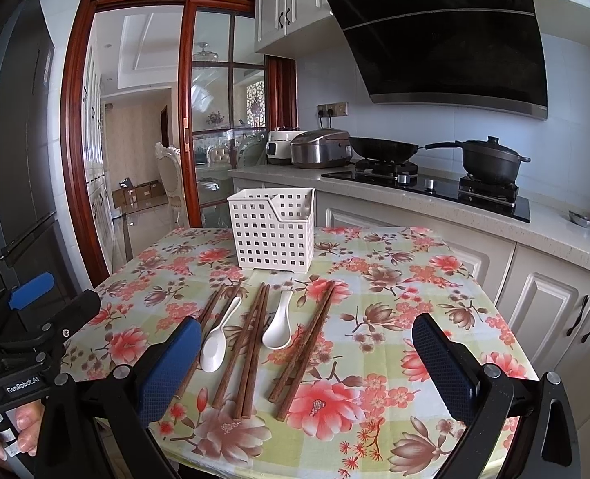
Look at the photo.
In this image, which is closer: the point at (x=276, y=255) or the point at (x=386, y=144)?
point at (x=276, y=255)
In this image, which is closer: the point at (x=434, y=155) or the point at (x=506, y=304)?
point at (x=506, y=304)
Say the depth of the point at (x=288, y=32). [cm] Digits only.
108.6
